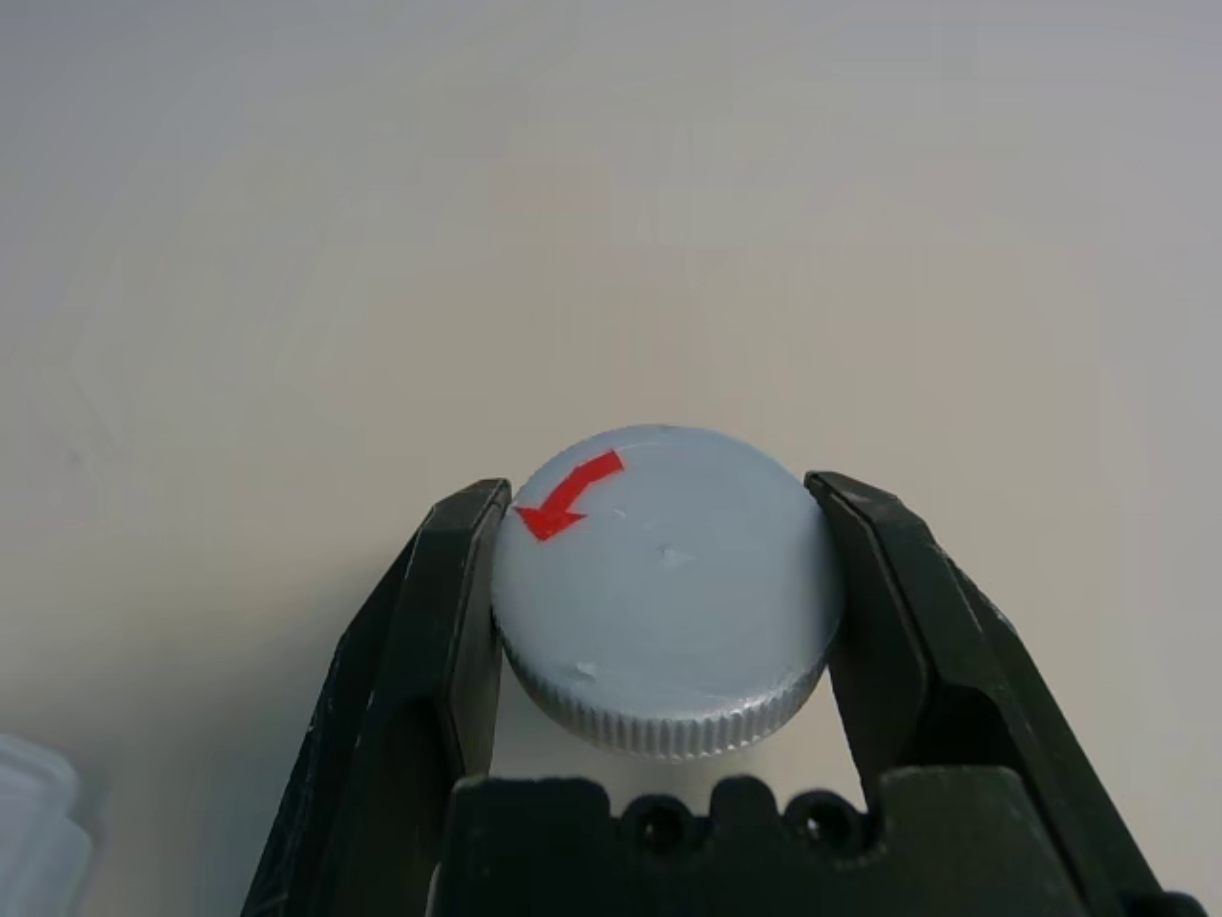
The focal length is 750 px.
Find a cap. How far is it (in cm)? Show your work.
Pixel: (665, 575)
Edge pixels: (493, 592), (839, 592)
Size in pixels = 839 - 493 = 346 px
Actual size ≈ 4.9 cm
Depth = focal length × actual size / size in pixels = 750 × 4.9 / 346 = 10.6 cm
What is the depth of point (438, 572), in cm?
9.6
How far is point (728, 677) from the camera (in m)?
0.10
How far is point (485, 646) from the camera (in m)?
0.10
